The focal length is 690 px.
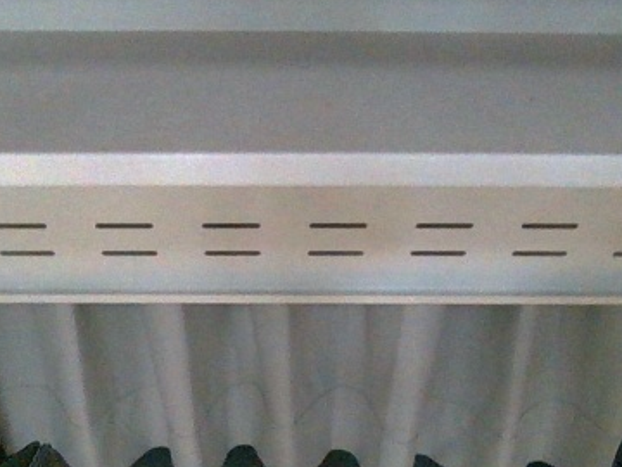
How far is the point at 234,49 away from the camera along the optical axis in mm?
529

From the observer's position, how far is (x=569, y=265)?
0.580 m

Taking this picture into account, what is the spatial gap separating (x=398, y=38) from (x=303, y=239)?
0.171 m

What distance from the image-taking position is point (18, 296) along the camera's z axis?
0.555 metres

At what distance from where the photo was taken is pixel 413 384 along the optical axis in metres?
0.679

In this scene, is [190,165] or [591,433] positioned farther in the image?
[591,433]

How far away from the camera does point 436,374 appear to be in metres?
0.753

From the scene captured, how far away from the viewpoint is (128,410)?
74.7 cm

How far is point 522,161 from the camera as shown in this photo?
1.249ft

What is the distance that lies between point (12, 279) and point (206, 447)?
28.2 cm

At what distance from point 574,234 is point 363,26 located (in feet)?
0.763

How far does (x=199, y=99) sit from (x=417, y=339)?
0.339m

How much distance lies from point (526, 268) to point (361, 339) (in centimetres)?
19.6

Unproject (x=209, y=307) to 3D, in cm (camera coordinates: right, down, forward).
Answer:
(-10.1, 7.4, 67.9)

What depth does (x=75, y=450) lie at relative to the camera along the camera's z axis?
717 millimetres

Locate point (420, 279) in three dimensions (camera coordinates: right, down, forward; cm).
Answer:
(9.0, 3.9, 58.1)

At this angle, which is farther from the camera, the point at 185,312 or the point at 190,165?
the point at 185,312

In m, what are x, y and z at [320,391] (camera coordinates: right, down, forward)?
(0.010, 0.172, 0.739)

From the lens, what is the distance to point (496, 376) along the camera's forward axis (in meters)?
0.739

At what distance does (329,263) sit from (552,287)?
0.191 meters
